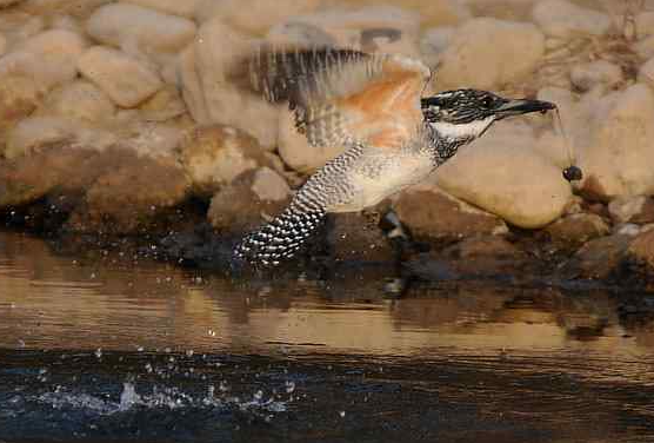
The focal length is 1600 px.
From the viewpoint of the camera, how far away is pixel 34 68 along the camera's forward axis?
14576 millimetres

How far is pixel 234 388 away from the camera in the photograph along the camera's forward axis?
8.12 meters

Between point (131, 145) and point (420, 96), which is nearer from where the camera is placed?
point (420, 96)

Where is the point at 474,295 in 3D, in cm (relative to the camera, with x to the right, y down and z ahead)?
(106, 53, 1142)

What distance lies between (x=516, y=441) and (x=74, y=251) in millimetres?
6133

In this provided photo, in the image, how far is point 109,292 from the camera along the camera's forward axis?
10790 mm

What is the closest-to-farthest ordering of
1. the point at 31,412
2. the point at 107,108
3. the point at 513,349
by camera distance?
the point at 31,412, the point at 513,349, the point at 107,108

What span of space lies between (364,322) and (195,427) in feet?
9.66

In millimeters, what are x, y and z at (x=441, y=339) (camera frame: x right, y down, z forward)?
(688, 709, 9573)

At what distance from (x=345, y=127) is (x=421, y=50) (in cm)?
582

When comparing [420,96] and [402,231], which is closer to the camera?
[420,96]

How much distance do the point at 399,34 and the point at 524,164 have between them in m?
2.42

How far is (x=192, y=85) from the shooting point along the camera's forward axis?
14.0m

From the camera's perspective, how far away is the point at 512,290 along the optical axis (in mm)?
11682

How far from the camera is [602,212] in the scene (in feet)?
41.2

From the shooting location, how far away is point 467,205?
41.0 ft

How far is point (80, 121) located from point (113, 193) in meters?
1.42

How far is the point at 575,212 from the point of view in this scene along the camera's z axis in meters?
12.5

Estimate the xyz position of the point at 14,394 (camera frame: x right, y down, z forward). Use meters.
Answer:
(-1.51, 0.84, 7.75)

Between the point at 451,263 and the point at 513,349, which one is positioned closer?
the point at 513,349

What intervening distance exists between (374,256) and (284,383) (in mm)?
4283

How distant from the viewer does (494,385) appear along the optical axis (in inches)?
327

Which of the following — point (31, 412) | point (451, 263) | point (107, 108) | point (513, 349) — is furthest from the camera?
point (107, 108)
